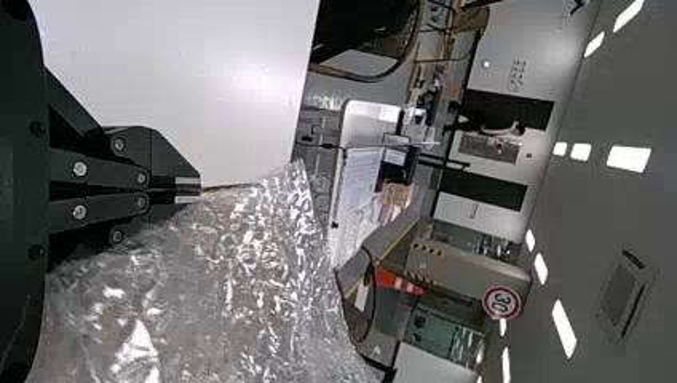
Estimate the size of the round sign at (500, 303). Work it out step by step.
Real span: about 46.2 cm
Endpoints: (483, 303), (521, 303)
Span in the image = 521 - 483 = 38 px
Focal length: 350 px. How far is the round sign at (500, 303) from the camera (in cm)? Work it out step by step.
Depth = focal length * real span / span in the image = 350 * 46.2 / 38 = 425.5 cm
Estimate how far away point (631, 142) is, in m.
4.313
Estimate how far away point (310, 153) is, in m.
2.421
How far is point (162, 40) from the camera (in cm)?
32.6
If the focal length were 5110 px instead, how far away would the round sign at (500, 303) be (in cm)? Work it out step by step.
Depth = focal length * real span / span in the image = 5110 * 46.2 / 38 = 6212.7 cm
